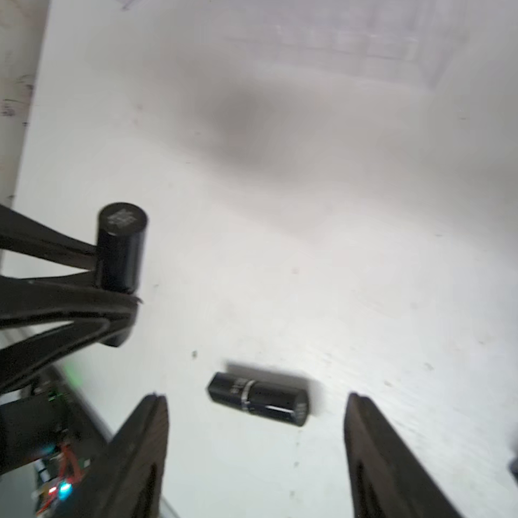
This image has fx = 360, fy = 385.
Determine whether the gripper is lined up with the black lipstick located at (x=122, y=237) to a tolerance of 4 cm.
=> No.
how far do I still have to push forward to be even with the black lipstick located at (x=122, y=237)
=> 6.2 cm.
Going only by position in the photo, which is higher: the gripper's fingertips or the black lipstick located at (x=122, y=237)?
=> The black lipstick located at (x=122, y=237).
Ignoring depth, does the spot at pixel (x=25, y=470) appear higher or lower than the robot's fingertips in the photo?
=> Lower.
